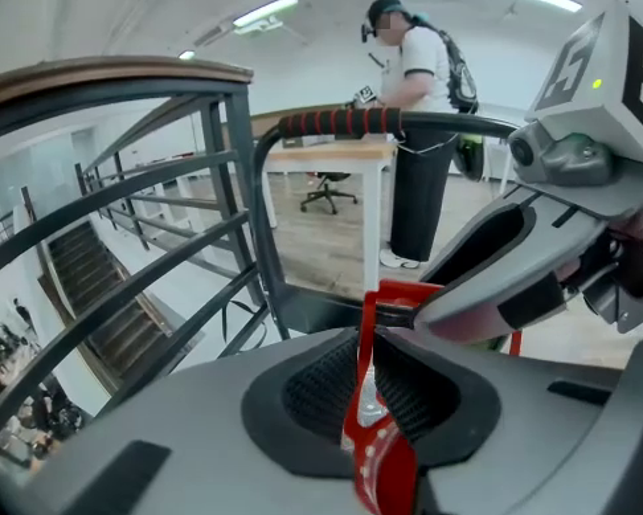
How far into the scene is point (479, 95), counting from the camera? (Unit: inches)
Roughly 81.2 inches from the viewpoint.
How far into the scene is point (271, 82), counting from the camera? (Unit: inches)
Roughly 141.2 inches from the viewpoint.
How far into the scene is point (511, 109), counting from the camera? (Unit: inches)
Roughly 75.2 inches from the viewpoint.
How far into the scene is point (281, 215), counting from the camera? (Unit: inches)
Roughly 86.4 inches from the viewpoint.
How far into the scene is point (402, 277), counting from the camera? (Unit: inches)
Roughly 45.4 inches from the viewpoint.
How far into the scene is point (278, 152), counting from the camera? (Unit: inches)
Roughly 26.4 inches from the viewpoint.
